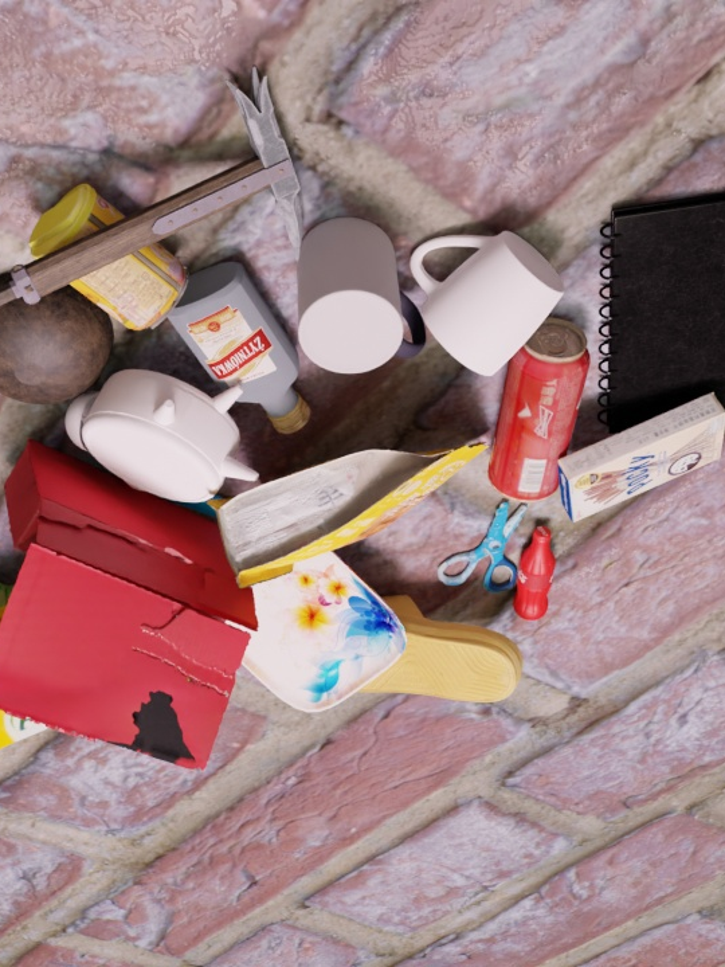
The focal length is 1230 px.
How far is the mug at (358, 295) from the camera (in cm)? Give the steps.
Edge pixels: (352, 217), (352, 374)
Physical span ~ 12.2 cm
Span in the image = 374 - 217 = 157 px
Distance from the camera = focal length * physical span / span in the image = 1230 * 12.2 / 157 = 95.6 cm
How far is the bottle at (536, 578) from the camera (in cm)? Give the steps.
Edge pixels: (544, 525), (526, 620)
Physical span ~ 9.8 cm
Span in the image = sqrt((544 - 526)**2 + (620 - 525)**2) = 97 px
Distance from the camera = focal length * physical span / span in the image = 1230 * 9.8 / 97 = 124.3 cm
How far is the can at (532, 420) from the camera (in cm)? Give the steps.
Edge pixels: (559, 317), (516, 499)
Physical span ~ 16.2 cm
Span in the image = sqrt((559 - 516)**2 + (499 - 317)**2) = 187 px
Distance from the camera = focal length * physical span / span in the image = 1230 * 16.2 / 187 = 106.6 cm
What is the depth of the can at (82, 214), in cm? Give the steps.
Edge pixels: (44, 212), (167, 314)
Physical span ~ 12.1 cm
Span in the image = sqrt((167 - 44)**2 + (314 - 212)**2) = 160 px
Distance from the camera = focal length * physical span / span in the image = 1230 * 12.1 / 160 = 93.0 cm
